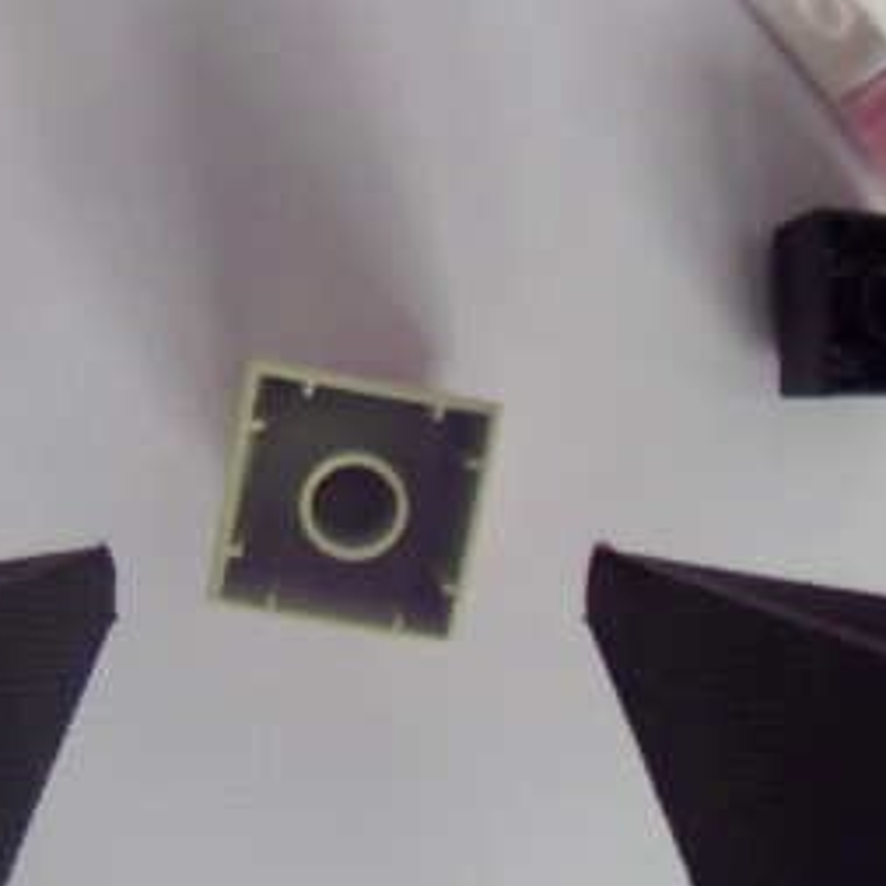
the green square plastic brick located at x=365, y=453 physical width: 0.031 m.
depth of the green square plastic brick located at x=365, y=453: 0.100 m.
